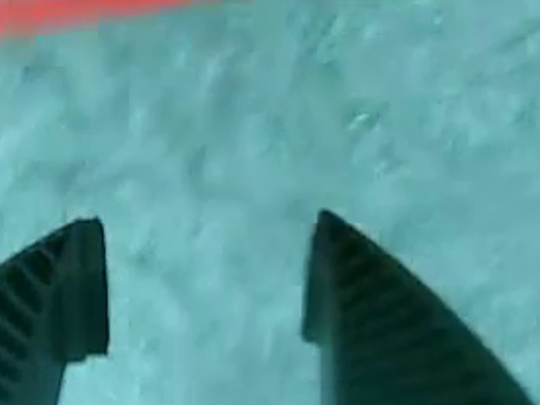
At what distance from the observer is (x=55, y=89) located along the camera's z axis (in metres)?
0.244

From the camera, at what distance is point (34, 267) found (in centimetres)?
12.0

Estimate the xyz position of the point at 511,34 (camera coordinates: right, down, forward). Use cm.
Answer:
(6.5, -4.6, 24.7)

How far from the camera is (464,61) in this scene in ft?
0.814

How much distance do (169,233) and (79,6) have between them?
7.0 centimetres

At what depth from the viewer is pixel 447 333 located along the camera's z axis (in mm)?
108

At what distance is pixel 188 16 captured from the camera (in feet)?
0.793

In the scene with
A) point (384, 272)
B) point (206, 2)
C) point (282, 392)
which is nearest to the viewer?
point (384, 272)

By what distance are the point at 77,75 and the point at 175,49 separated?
2.9 cm

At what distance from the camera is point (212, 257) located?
257mm

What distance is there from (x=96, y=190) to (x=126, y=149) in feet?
0.049

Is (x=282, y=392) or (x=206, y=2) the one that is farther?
(x=282, y=392)

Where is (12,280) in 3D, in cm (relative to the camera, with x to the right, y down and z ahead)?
(-3.4, 1.1, 11.6)

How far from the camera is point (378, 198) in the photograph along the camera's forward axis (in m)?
0.255

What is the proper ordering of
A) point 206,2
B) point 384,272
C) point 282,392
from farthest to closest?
point 282,392, point 206,2, point 384,272

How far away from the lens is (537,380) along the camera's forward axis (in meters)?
0.269

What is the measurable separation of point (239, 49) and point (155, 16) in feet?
0.083

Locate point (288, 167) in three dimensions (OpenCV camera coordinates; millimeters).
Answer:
(5, -10, 252)

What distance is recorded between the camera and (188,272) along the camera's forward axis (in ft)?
0.845

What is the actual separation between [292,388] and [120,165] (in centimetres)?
8.2

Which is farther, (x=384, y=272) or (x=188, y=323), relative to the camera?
(x=188, y=323)

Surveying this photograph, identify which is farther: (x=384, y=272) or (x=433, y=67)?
(x=433, y=67)
